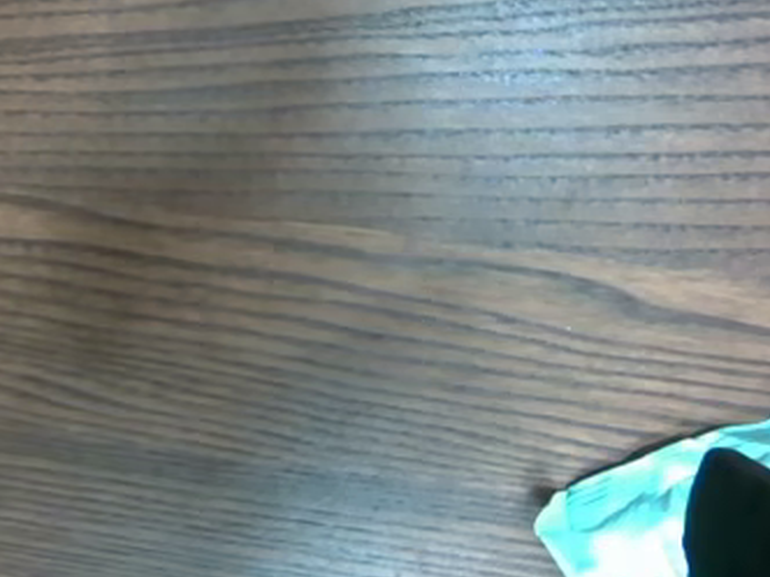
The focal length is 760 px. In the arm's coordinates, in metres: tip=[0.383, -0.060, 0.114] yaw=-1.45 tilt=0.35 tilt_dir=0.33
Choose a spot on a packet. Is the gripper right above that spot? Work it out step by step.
Packet: at (611, 522)
Spot straight below the gripper: (304, 296)
Error right in the picture ≈ 0.087 m
Error up in the picture ≈ -0.063 m
Picture right, in the arm's axes = (cos(yaw), sin(yaw)) = (cos(-1.45), sin(-1.45)) = (0.121, -0.993)
Picture up, in the arm's axes = (-sin(yaw), cos(yaw)) = (0.993, 0.121)
Move = error right · picture right + error up · picture up = 0.087 · (0.121, -0.993) + (-0.063) · (0.993, 0.121) = (-0.052, -0.094) m
New position = tip + move = (0.383, -0.060) + (-0.052, -0.094) = (0.331, -0.154) m
Length of the move = √((-0.052)² + (-0.094)²) = 0.107 m
Lined up (within 0.02 m)? 0.107 ≥ 0.02, so no
